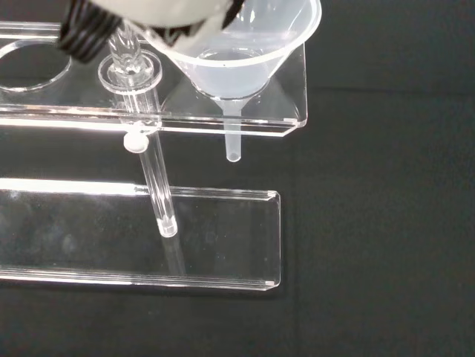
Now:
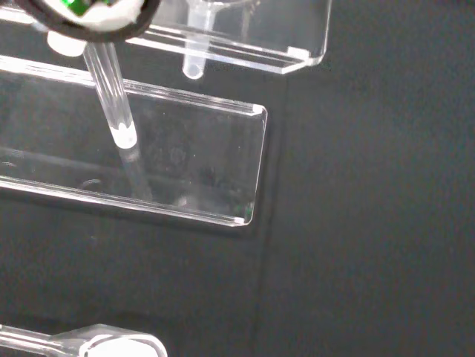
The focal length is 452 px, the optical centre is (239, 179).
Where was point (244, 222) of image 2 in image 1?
[274, 284]
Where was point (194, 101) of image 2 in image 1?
[219, 195]
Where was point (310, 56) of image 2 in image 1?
[298, 120]
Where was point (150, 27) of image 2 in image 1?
[194, 118]
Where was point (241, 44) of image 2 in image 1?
[254, 120]
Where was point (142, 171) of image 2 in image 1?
[183, 254]
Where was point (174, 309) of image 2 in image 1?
out of view
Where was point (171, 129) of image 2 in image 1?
[203, 217]
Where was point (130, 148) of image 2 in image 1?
[173, 236]
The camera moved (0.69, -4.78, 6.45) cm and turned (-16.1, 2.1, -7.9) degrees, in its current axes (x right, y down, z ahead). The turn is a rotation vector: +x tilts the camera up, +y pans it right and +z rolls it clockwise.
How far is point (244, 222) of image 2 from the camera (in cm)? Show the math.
In image 1: (274, 284)
Lens distortion: small
Without the rotation = (274, 284) rotated by (16.1, -2.1, 7.9) degrees = (251, 158)
Shift in y = 158 − 222 = -64 px
Pixels from centre = 158 − 179 = -21 px
Depth = (focal length × move down − pixels from centre × move ahead) / shift = (452 × (-4.78) − (-21) × 6.45) / (-64) = (-2160.56 − (-135.45)) / (-64) = -2025.11 / (-64) = 31.6 cm
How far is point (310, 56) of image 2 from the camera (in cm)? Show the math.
In image 1: (298, 120)
Lens distortion: small
Without the rotation = (298, 120) rotated by (16.1, -2.1, 7.9) degrees = (302, -8)
Shift in y = -8 − 56 = -64 px
Pixels from centre = -8 − 179 = -187 px
Depth = (focal length × move down − pixels from centre × move ahead) / shift = (452 × (-4.78) − (-187) × 6.45) / (-64) = (-2160.56 − (-1206.15)) / (-64) = -954.41 / (-64) = 14.9 cm
